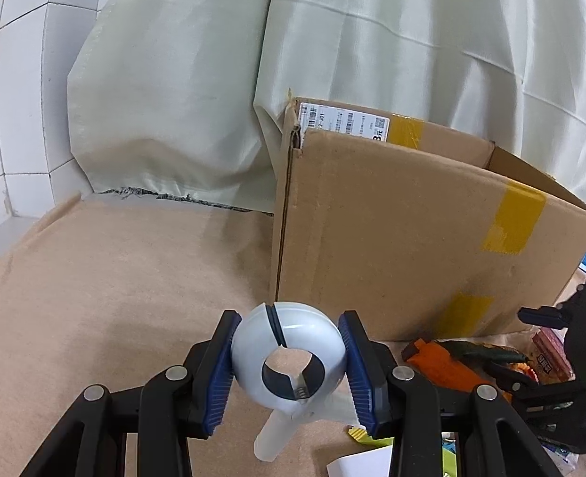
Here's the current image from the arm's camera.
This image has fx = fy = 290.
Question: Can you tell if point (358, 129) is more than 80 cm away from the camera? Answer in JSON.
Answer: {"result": false}

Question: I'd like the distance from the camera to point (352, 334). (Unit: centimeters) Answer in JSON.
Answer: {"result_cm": 9.7}

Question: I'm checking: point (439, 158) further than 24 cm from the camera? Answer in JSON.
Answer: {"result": false}

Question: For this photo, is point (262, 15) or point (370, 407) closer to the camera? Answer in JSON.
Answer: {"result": "point (370, 407)"}

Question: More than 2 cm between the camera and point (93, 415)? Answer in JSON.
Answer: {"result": true}

